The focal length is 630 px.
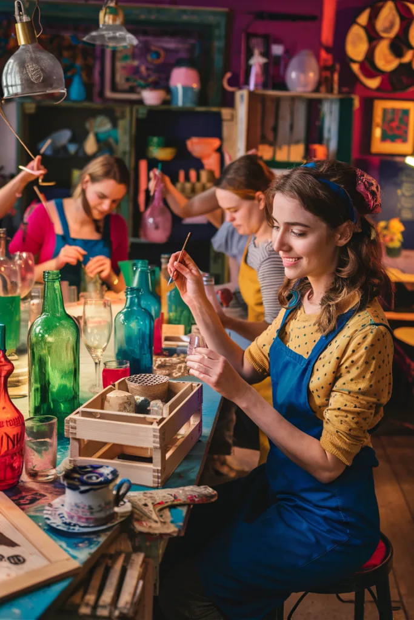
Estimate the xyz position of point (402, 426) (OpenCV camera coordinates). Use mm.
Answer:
(1297, 773, 4164)

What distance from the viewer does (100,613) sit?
0.91m

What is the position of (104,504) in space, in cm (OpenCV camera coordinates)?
(-17, 32, 105)

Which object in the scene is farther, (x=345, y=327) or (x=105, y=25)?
(x=105, y=25)

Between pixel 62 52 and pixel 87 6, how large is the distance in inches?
15.7

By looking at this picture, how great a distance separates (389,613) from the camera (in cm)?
146

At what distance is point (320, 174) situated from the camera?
4.88ft

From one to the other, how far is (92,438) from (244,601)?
52cm

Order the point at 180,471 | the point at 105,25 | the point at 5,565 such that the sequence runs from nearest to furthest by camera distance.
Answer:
the point at 5,565, the point at 180,471, the point at 105,25

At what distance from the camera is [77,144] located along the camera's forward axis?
512cm

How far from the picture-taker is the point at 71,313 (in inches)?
93.4

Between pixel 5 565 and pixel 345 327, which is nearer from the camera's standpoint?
pixel 5 565

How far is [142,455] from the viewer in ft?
4.54

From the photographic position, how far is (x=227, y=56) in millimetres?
5066

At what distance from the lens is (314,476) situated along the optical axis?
4.51 ft

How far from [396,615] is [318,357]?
1300 millimetres

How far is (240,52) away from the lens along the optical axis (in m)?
5.07

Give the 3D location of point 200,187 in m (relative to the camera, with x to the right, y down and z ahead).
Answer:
(-0.05, -0.99, 5.09)

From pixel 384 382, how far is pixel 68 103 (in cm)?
412

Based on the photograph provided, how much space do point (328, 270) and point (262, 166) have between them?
4.41 feet

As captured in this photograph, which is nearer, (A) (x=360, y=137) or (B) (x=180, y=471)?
(B) (x=180, y=471)

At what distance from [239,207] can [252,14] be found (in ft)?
9.76

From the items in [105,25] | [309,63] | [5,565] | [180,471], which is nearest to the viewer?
[5,565]
